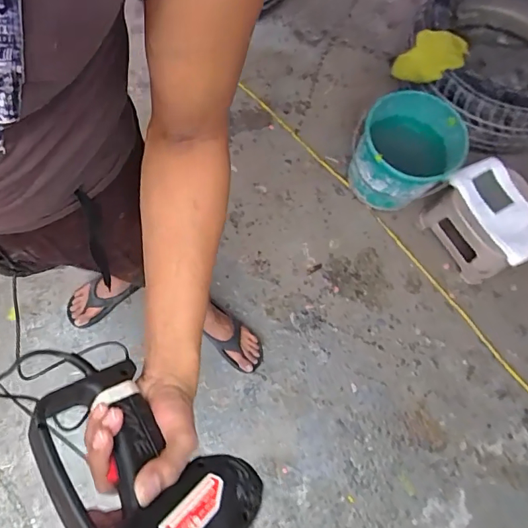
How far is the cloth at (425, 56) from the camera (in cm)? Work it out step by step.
Endpoints: (393, 61), (465, 61)
Physical span ~ 22.9 cm
Span in pixels = 465 - 393 = 72 px
Focal length ~ 460 px
Depth = focal length * physical span / span in pixels = 460 * 22.9 / 72 = 146.3 cm
